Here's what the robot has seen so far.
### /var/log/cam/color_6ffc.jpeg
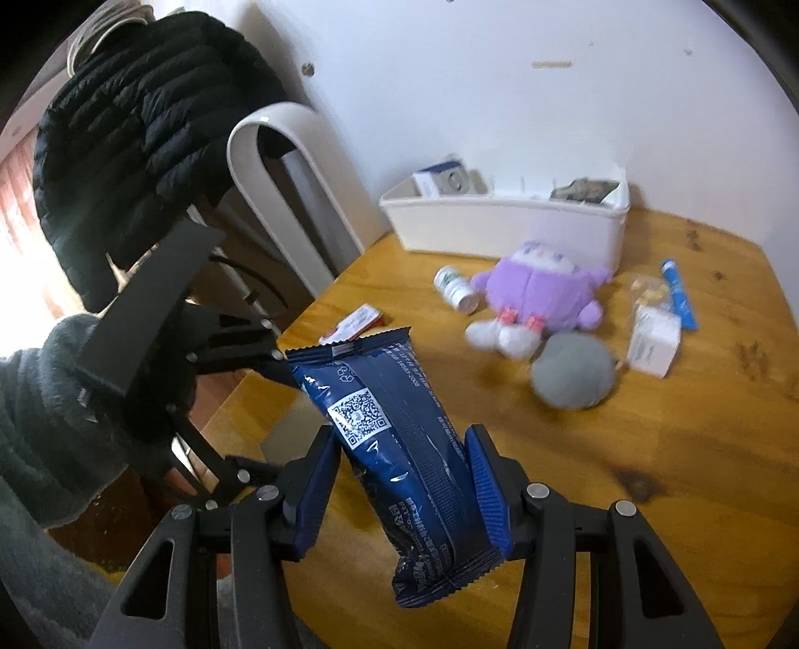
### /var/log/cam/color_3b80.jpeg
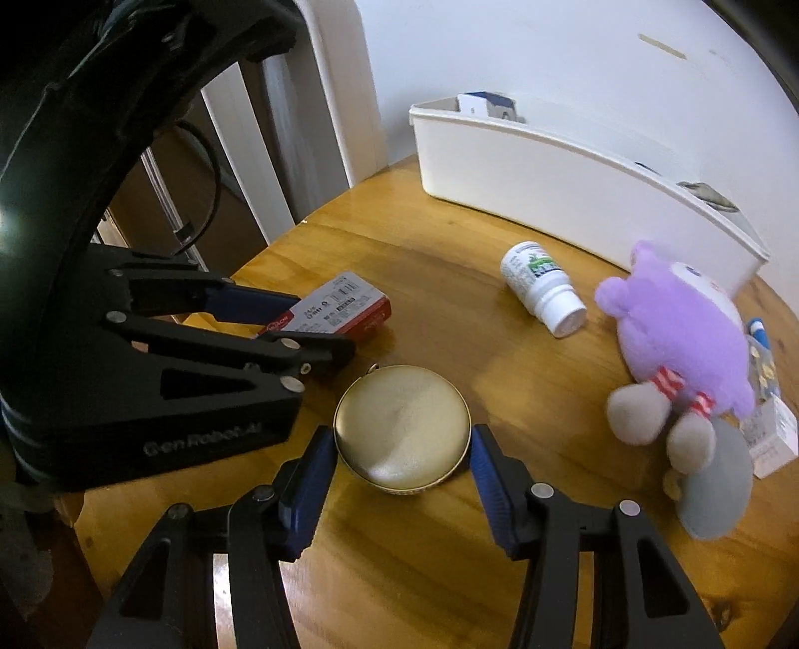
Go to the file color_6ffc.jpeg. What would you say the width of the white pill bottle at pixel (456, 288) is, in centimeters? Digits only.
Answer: 3.3
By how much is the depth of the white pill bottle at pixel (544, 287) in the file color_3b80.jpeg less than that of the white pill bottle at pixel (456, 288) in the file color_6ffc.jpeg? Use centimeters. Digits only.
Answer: 14.9
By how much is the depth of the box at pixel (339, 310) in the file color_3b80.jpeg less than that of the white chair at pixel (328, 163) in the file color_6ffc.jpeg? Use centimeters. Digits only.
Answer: 23.1
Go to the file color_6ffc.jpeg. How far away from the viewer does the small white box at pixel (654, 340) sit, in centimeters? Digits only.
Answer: 17.9
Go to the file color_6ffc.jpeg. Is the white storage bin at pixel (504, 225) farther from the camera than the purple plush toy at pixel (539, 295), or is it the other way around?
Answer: white storage bin
